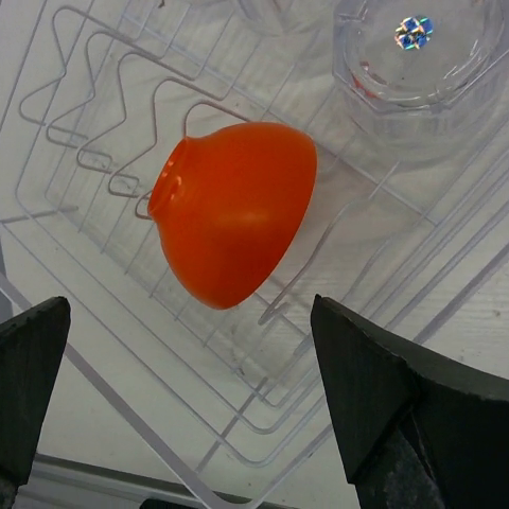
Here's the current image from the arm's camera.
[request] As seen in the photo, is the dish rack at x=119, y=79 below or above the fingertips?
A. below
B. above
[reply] B
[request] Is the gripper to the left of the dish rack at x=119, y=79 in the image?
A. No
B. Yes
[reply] A
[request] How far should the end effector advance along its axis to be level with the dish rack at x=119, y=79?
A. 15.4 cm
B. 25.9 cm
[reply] B
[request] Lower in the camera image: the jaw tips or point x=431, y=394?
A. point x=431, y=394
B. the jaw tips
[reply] A
